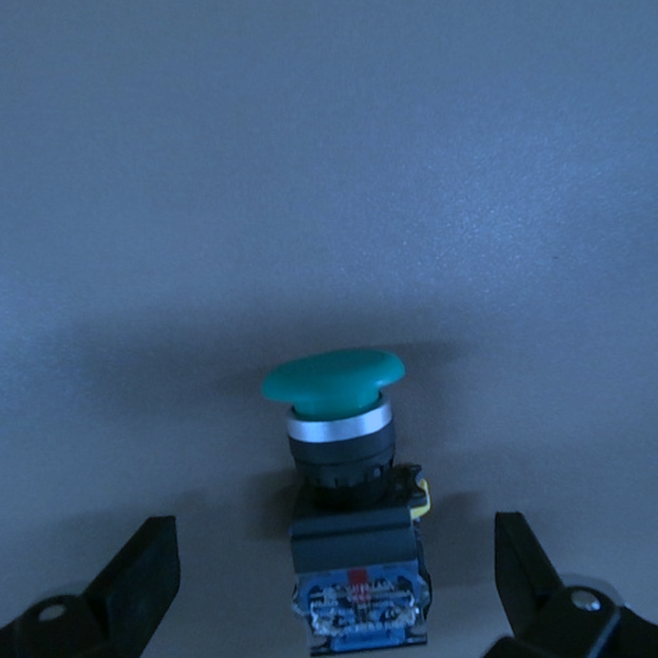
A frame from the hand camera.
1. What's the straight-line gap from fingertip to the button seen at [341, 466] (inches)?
My estimate: 1.3 inches.
